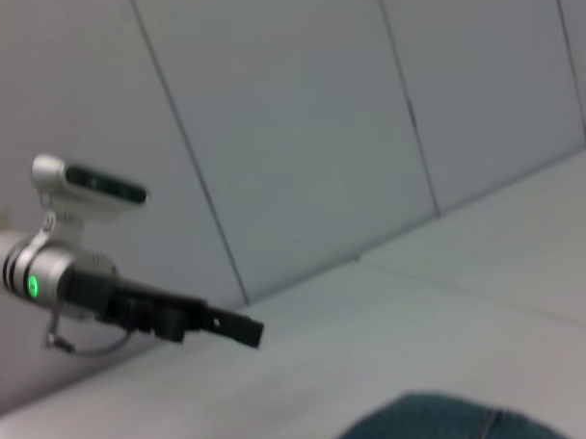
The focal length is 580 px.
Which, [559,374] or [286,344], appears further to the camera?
[286,344]

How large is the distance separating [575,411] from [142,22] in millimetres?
697

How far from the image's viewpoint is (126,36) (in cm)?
80.7

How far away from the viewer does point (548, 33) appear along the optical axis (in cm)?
107.1

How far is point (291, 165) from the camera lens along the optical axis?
92.6cm

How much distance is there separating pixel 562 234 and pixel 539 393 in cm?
37.4

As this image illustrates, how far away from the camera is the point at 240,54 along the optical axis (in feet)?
2.85

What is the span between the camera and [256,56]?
34.62 inches

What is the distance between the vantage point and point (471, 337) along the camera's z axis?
0.62 meters

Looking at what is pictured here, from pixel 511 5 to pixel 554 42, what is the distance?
0.12 metres

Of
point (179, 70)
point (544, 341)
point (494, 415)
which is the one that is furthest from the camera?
point (179, 70)

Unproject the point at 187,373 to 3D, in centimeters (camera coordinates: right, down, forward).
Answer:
(-13.6, 19.9, 75.9)

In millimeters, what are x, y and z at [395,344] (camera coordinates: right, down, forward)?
(115, 141, 657)

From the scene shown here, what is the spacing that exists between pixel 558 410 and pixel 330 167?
0.56 metres

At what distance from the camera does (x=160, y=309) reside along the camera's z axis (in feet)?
1.62

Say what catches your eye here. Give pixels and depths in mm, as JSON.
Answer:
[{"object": "pale panelled wall", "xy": [303, 115], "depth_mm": 922}, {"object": "shorts", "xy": [447, 425], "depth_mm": 486}]

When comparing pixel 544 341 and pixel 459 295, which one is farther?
pixel 459 295

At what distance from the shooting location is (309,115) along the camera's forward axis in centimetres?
92.7
